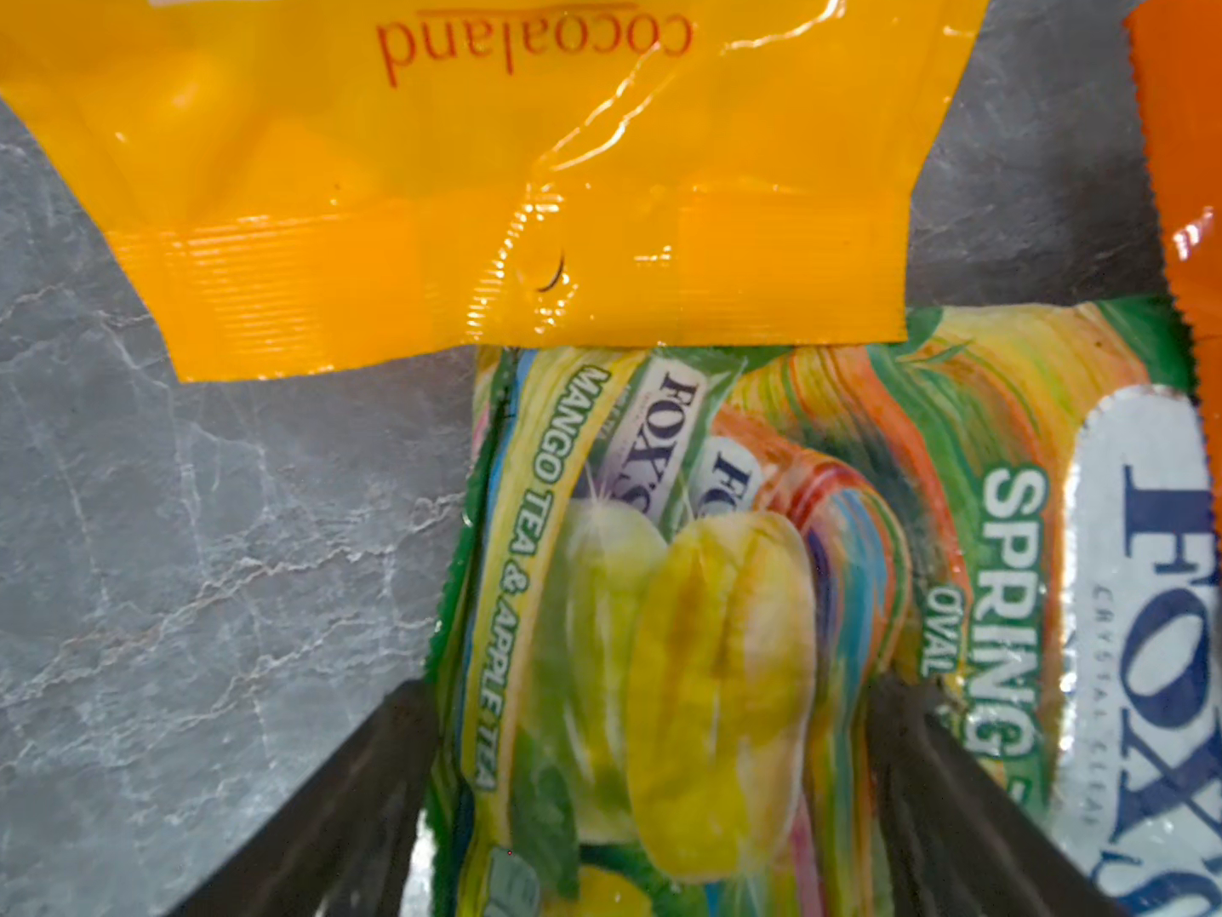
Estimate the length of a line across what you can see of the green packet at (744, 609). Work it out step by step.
True span ≈ 13.0 cm
Endpoints: (442, 612), (1221, 605)
Apparent span = √((1221 - 442)² + (612 - 605)²) = 779 px
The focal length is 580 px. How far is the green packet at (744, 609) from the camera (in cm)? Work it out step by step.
Depth = focal length · true span / apparent span = 580 · 13.0 / 779 = 9.7 cm
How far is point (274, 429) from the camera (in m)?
0.124
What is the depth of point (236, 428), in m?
0.124
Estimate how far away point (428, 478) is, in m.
0.123
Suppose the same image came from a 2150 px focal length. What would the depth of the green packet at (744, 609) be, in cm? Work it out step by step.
Depth = focal length · true span / apparent span = 2150 · 13.0 / 779 = 35.9 cm
